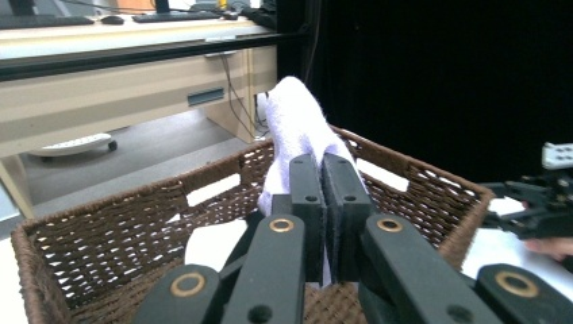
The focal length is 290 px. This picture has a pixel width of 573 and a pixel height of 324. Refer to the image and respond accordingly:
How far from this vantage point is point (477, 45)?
108.7cm

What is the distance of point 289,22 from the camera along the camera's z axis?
4.895ft

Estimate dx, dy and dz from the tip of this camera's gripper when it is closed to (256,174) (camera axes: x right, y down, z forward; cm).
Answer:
(-5.4, 1.1, 30.7)

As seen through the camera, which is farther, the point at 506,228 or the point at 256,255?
the point at 506,228

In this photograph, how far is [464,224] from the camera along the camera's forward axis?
26.9cm

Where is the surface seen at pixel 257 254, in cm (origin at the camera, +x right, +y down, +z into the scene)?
(-0.6, 1.9, 6.2)

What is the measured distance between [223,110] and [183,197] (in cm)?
176.3

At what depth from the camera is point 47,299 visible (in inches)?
8.64

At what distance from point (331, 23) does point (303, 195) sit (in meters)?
1.681

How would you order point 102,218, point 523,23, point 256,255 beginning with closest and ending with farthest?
point 256,255, point 102,218, point 523,23

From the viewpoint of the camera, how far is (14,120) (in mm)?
1150

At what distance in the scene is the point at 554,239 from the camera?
346mm

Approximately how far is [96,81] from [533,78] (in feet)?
5.559

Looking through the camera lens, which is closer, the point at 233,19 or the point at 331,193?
the point at 331,193

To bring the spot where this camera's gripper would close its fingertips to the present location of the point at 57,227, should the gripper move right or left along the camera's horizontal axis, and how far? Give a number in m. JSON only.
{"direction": "left", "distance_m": 0.226}

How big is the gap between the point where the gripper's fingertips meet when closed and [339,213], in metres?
0.035

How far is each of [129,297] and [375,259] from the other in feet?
1.137

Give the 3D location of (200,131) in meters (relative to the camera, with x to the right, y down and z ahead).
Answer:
(-0.615, -0.218, 2.091)

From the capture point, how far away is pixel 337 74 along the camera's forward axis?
1.670 meters

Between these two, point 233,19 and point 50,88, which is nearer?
point 50,88

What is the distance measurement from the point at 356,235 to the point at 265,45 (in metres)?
1.492

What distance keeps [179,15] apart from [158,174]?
2.835 feet

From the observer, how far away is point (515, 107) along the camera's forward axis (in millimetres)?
1051

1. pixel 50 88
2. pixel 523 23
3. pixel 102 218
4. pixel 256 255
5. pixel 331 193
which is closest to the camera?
pixel 256 255

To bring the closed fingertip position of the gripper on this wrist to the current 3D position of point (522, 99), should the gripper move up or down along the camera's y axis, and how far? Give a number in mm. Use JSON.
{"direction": "up", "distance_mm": 230}

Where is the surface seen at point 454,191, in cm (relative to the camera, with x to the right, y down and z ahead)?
(19.4, 3.3, 33.8)

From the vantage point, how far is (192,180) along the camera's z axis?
0.354 meters
